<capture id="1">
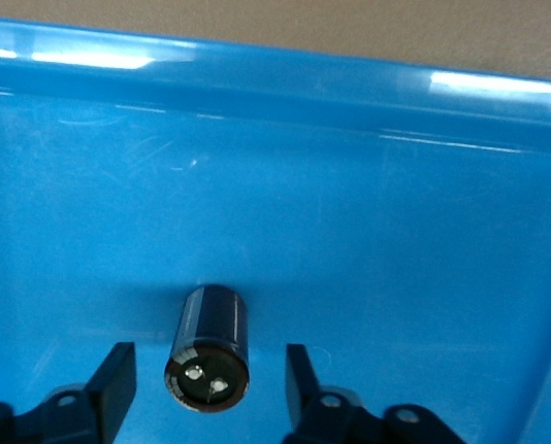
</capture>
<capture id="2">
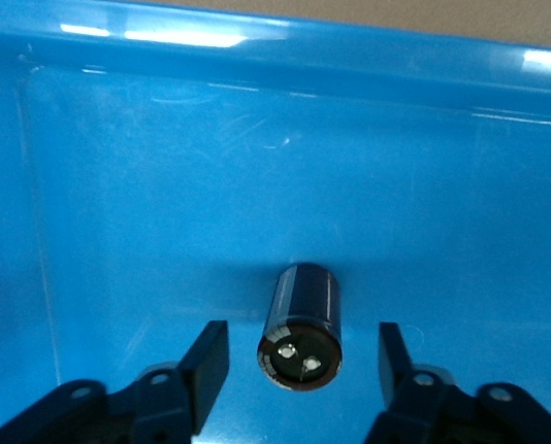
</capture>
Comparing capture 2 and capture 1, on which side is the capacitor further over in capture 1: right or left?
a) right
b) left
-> b
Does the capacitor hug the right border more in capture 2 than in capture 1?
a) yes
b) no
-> a
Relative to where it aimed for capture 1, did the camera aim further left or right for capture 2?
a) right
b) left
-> b
